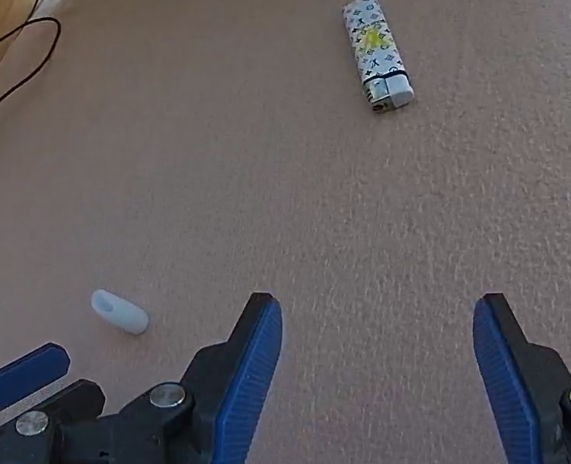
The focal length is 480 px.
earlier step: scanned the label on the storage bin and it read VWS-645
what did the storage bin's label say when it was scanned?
VWS-645
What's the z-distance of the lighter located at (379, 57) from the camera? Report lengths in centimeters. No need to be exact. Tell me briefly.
The depth at the lighter located at (379, 57) is 23 centimeters.
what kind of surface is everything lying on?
a plain brownish surface
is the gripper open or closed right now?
it's open
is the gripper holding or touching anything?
no, there's nothing between its fingers.
